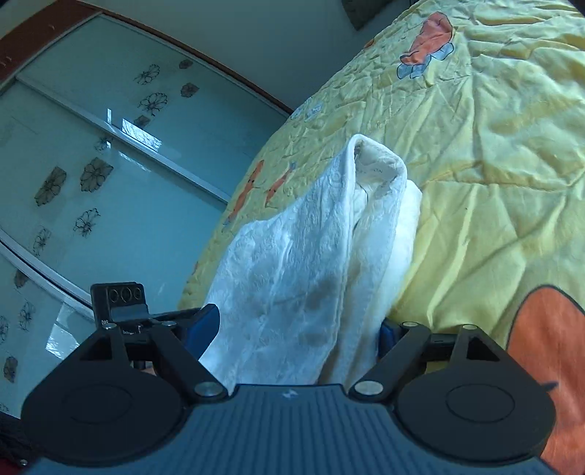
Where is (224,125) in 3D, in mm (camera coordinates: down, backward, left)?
(-660, -1411, 358)

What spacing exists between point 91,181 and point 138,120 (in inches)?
15.76

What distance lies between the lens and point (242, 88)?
154.1cm

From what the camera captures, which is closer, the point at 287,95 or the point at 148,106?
the point at 148,106

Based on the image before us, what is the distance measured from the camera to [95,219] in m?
0.99

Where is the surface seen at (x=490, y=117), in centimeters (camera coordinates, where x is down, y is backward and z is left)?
(-8.2, -12.8, -13.2)

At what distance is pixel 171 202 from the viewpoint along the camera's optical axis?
1202 mm

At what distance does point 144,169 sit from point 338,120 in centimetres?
110.1

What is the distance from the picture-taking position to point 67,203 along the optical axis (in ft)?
3.04

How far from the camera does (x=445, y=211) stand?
0.454 ft

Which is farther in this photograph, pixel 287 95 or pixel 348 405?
pixel 287 95

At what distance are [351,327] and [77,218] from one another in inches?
50.28

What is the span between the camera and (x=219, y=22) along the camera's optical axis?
1198 mm

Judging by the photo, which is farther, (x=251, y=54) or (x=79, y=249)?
(x=251, y=54)

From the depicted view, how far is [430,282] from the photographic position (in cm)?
12.4

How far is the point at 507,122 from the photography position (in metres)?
0.11

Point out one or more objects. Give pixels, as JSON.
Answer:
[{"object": "glass wardrobe doors", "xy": [109, 164]}]

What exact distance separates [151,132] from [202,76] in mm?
542
